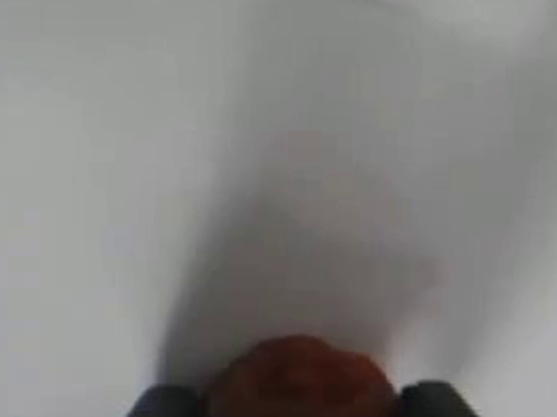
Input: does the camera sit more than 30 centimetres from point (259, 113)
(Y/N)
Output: N
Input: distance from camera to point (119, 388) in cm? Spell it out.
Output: Twelve centimetres
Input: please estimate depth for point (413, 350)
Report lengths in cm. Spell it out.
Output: Thirteen centimetres
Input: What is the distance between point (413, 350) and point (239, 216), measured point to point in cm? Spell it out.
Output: Three centimetres
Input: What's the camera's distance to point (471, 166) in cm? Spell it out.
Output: Thirteen centimetres
